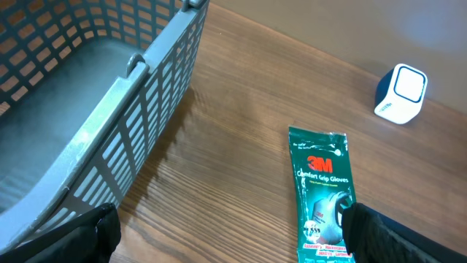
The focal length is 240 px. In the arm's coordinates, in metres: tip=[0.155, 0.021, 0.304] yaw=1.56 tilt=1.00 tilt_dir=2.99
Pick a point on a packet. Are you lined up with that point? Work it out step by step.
Packet: pixel (325, 193)
Where the gripper would land, going straight down: (188, 254)
Error right in the picture ≈ 0.246 m
Error up in the picture ≈ 0.109 m
Picture right, in the arm's axes = (cos(yaw), sin(yaw)) = (cos(1.56), sin(1.56)) = (0.011, 1.000)
Picture up, in the arm's axes = (-sin(yaw), cos(yaw)) = (-1.000, 0.011)
Move = error right * picture right + error up * picture up = 0.246 * (0.011, 1.000) + 0.109 * (-1.000, 0.011) = (-0.106, 0.247) m
Target = tip + move = (0.155, 0.021) + (-0.106, 0.247) = (0.049, 0.268) m
Length of the move = sqrt((-0.106)^2 + 0.247^2) = 0.269 m
Lined up (within 0.02 m)? 0.269 >= 0.02, so no
